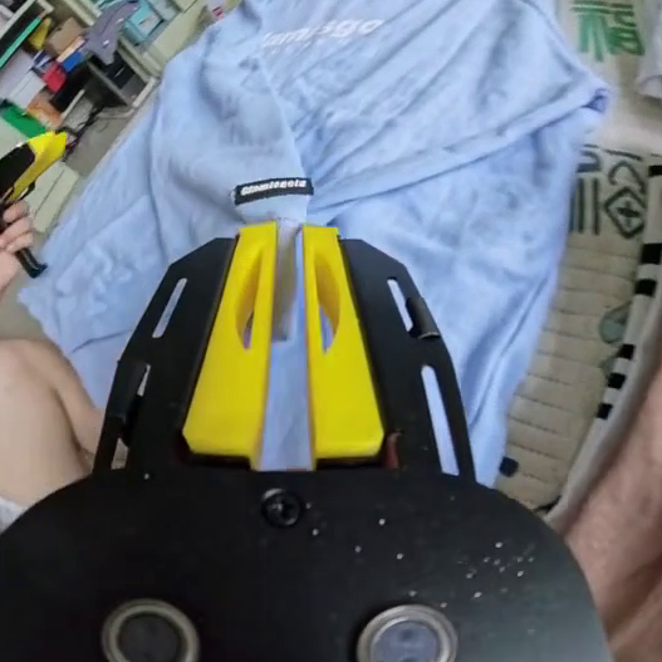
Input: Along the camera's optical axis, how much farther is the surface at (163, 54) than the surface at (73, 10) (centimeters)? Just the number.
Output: 57
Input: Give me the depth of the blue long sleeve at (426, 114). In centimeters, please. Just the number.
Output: 24
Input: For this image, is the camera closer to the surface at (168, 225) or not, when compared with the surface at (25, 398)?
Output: Yes.
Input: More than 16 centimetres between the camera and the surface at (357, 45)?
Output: Yes.
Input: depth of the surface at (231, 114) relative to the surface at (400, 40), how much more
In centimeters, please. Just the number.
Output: 6
